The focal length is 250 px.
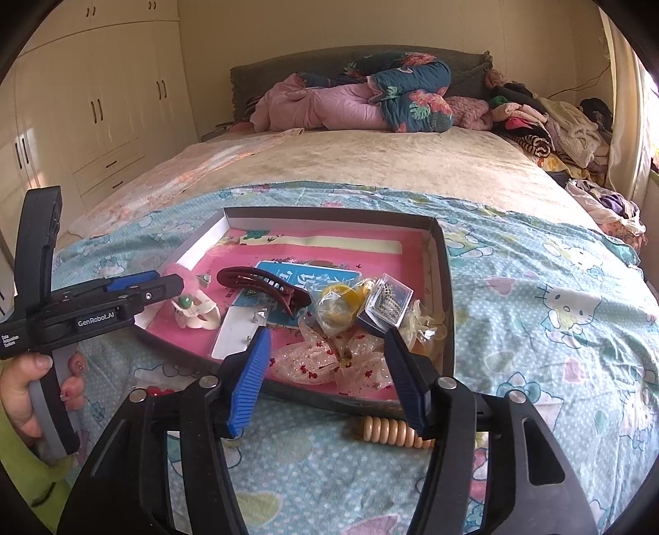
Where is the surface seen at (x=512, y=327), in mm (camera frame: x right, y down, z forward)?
(172, 54, 185)

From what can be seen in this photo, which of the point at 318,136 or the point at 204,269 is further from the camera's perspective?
the point at 318,136

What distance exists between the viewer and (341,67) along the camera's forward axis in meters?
1.46

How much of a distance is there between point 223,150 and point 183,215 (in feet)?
2.23

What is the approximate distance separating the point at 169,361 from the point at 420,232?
0.31 m

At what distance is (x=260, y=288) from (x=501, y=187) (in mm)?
557

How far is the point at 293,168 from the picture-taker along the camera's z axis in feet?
1.90

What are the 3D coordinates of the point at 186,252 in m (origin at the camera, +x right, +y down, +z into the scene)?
(-0.183, -0.023, 0.293)

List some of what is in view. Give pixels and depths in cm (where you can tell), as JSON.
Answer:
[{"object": "spotted bow", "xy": [330, 362], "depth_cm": 15.2}, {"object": "beige beaded bracelet", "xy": [387, 428]}, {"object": "shallow box", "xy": [447, 288], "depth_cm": 19.6}]

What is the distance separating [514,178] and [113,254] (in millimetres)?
958

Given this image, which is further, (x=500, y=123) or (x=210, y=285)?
(x=500, y=123)

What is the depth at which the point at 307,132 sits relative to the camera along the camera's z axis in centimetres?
109.1

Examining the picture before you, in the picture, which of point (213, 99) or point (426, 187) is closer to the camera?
point (426, 187)

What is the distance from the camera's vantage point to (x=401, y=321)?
7.09 inches

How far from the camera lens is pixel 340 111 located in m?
1.00

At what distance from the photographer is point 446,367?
145 mm

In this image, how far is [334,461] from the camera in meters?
0.13

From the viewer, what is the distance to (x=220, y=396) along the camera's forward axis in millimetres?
71
